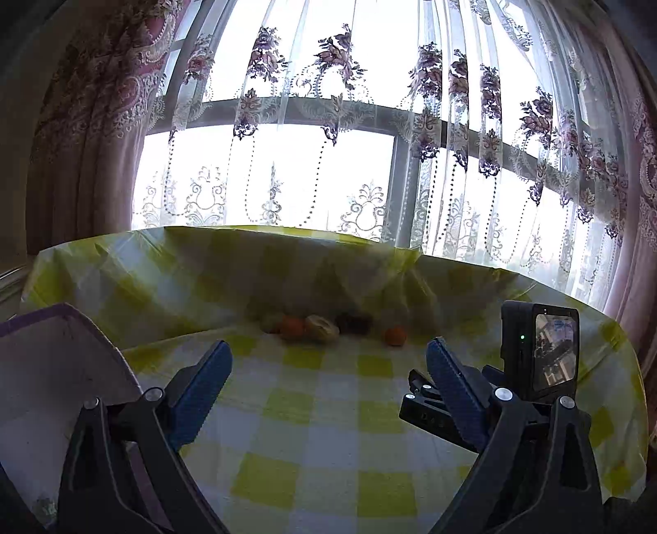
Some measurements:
nearer the camera? the spot at pixel <247, 456> or the spot at pixel <194, 214>

spot at pixel <247, 456>

How far does the spot at pixel <240, 105> lie from the point of view of this shot in centimetres?

47.7

How long would a straight line from the spot at pixel <240, 105> to the spot at pixel <342, 315> be in centimetres?

53.5

Estimate how far from the lens the spot at pixel <342, 315> is. Answer in centimetres.

49.1

Camera distance of the spot at pixel <159, 208> in centimetres?

52.0

What's the straight distance from the spot at pixel <247, 456> over to the spot at pixel <194, 214> in centimetres?

52.0

What's the camera depth reading for the spot at pixel <378, 438> in centimetres?

24.5

